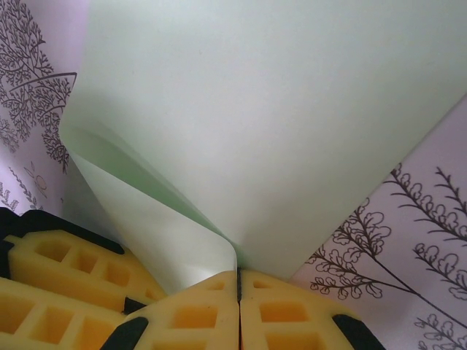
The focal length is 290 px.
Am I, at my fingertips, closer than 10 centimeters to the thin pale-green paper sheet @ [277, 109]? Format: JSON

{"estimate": true}

